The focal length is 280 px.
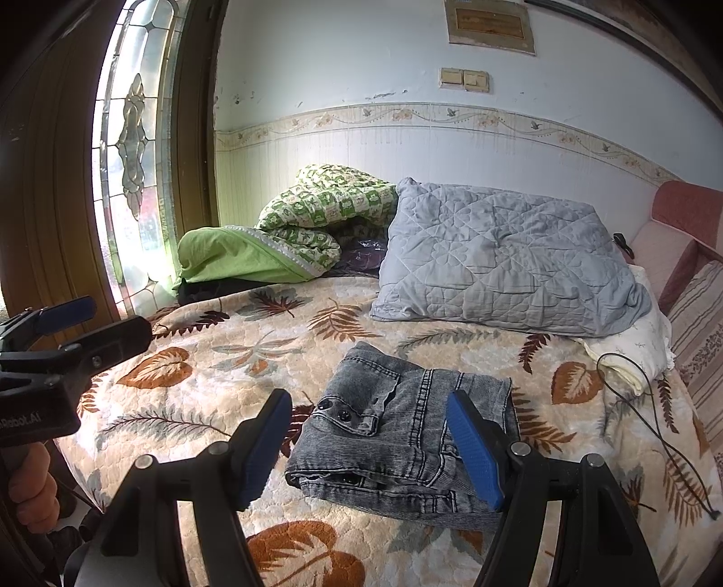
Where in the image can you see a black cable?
(651, 416)

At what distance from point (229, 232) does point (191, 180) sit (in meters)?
0.619

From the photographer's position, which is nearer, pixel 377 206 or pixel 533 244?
pixel 533 244

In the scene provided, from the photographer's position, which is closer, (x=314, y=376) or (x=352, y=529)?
(x=352, y=529)

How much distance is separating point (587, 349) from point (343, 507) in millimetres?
562

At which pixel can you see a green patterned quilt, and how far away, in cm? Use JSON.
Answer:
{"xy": [307, 216], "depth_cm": 65.7}

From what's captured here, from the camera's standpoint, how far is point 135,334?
3.80 inches

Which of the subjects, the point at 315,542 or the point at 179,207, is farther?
the point at 179,207

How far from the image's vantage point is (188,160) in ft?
2.719

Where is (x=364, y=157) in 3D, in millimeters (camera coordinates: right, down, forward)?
(-7, -584, 883)

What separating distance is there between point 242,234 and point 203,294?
0.563ft

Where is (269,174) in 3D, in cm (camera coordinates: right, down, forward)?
(-41.3, -61.0, 101.2)

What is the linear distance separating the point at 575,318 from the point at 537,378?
0.581 feet

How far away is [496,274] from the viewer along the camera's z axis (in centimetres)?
49.8

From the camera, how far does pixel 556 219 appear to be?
52.4cm

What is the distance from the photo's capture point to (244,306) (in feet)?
1.948

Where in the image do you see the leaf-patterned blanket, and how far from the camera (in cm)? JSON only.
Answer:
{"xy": [216, 361], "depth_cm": 43.1}

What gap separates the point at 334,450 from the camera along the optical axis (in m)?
0.213

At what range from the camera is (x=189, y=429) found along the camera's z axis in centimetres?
29.3

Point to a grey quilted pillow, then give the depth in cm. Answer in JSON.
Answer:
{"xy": [502, 266], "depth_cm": 50.2}

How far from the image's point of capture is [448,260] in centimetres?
54.2
